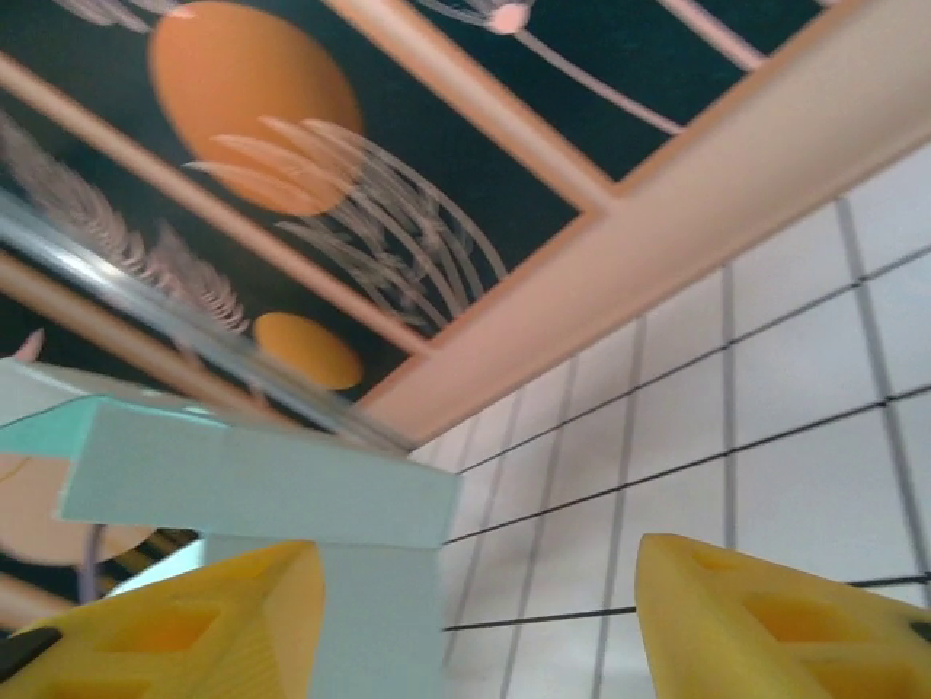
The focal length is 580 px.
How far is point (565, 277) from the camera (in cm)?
62.5
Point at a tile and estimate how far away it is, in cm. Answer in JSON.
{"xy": [803, 372], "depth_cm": 37.6}
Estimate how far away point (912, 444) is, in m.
0.293
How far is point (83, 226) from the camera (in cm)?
81.5
